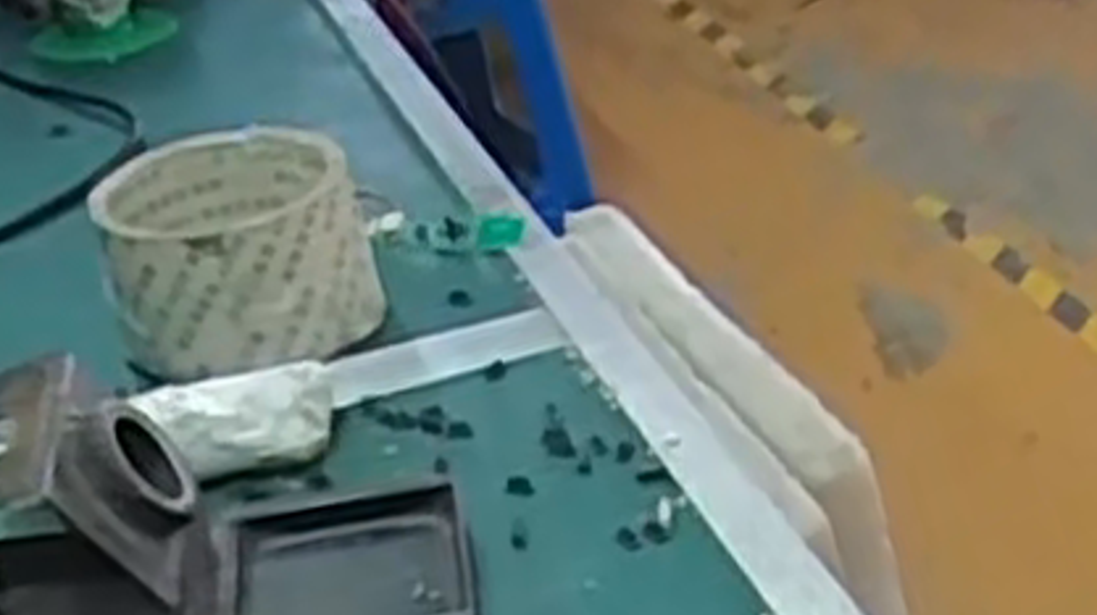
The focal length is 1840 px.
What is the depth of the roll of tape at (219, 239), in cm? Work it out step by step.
Edges: (106, 284), (365, 219)
True size ≈ 9.0 cm
Size in the image = √((365 − 106)² + (284 − 219)²) = 267 px
Distance = focal length × true size ÷ size in the image = 1840 × 9.0 ÷ 267 = 62.0 cm
